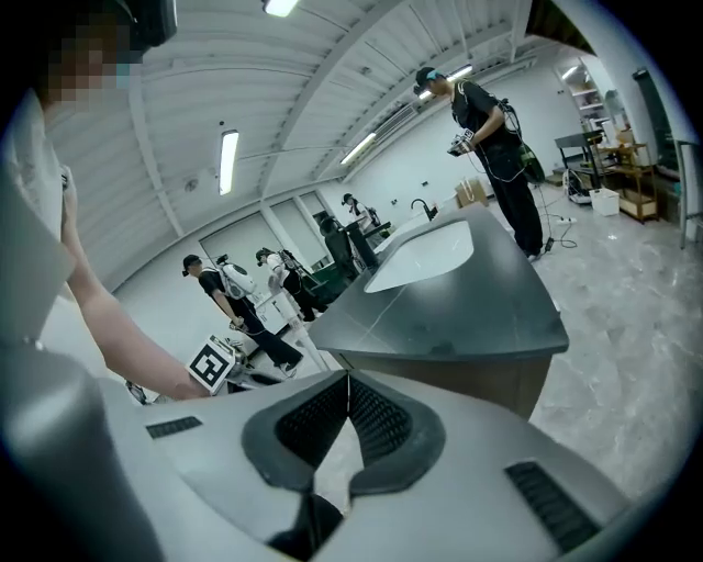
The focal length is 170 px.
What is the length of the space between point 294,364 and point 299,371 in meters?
0.180

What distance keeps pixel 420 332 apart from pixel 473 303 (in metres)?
0.081

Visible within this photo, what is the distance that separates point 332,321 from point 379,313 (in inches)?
5.64

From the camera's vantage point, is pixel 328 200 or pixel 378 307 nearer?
pixel 378 307

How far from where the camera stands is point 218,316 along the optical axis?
249.7cm

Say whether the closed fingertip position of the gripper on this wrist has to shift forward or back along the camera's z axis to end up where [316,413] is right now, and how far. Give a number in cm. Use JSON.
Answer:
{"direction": "back", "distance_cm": 3.1}

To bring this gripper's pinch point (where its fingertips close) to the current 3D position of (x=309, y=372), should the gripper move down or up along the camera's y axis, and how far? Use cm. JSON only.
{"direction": "down", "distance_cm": 82.7}

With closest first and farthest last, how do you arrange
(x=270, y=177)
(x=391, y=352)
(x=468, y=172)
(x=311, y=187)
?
1. (x=391, y=352)
2. (x=270, y=177)
3. (x=468, y=172)
4. (x=311, y=187)

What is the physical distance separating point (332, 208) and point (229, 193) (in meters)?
2.596

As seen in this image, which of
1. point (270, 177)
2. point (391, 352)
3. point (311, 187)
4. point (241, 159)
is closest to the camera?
point (391, 352)

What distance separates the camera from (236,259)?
9.480 feet

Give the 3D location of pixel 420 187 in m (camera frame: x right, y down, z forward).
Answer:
(1.829, -2.665, 3.862)

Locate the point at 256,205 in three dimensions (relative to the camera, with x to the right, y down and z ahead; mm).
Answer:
(-2085, -1778, 3138)

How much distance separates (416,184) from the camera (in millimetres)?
3884

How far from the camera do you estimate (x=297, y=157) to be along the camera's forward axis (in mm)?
2732

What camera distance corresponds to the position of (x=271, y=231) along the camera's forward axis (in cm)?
339.5

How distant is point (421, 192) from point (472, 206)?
13.870 ft

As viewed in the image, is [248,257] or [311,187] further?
[311,187]

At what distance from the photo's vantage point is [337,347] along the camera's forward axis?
288mm

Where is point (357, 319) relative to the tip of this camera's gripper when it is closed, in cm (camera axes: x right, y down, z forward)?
(1.9, 1.6, 23.1)

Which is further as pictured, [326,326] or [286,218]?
[286,218]

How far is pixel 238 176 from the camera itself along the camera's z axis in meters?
2.191

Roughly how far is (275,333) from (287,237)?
6.807 feet

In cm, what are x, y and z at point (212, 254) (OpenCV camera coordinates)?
(-265.7, -62.6, 259.9)

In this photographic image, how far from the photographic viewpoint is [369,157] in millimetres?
3813

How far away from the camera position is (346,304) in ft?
1.471

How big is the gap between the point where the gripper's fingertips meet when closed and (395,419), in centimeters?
5.0
